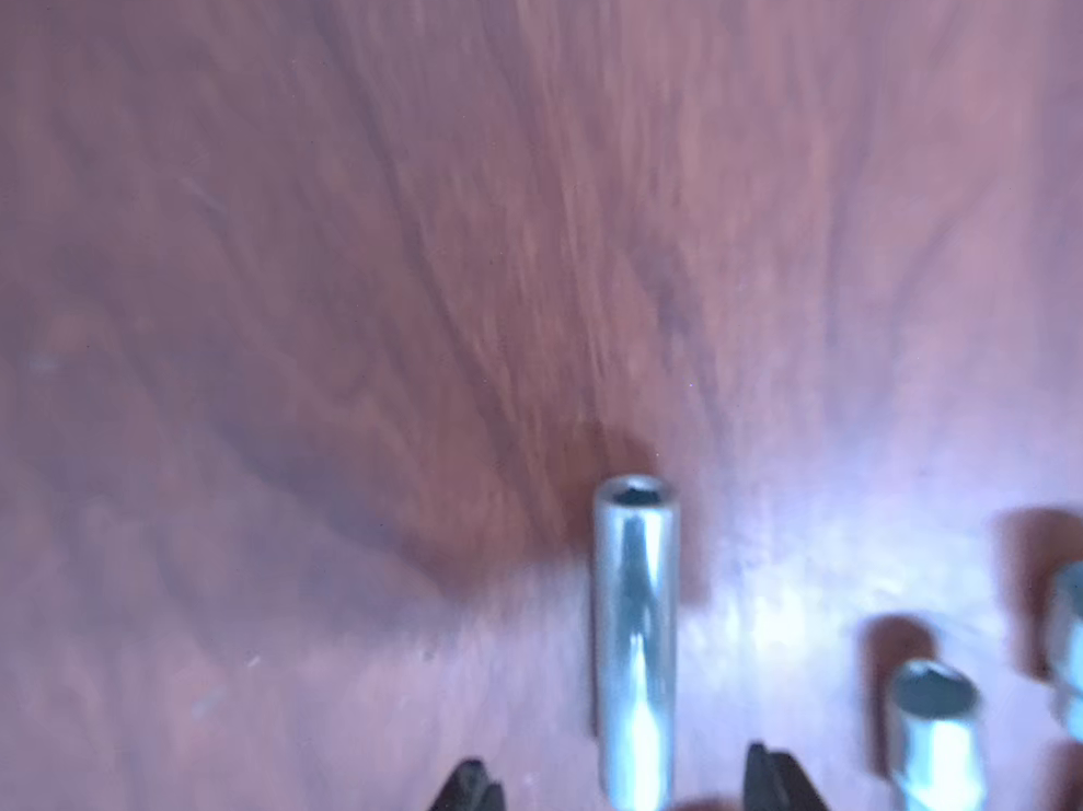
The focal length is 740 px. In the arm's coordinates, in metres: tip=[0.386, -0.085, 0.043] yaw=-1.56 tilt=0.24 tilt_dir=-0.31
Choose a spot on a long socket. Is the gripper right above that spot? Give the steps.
Long socket: pixel (633, 640)
Going straight down, the gripper lands at: (628, 700)
Offset right in the image ≈ 0.001 m
Offset up in the image ≈ 0.009 m
Image right, in the arm's axes = (cos(yaw), sin(yaw)) = (cos(-1.56), sin(-1.56)) = (0.011, -1.000)
Image up, in the arm's axes = (-sin(yaw), cos(yaw)) = (1.000, 0.011)
Move = offset right × image right + offset up × image up = 0.001 × (0.011, -1.000) + 0.009 × (1.000, 0.011) = (0.009, -0.001) m
Target = tip + move = (0.386, -0.085) + (0.009, -0.001) = (0.395, -0.086) m
Length of the move = √(0.009² + (-0.001)²) = 0.009 m
Lined up (within 0.02 m)? 0.009 < 0.02, so yes
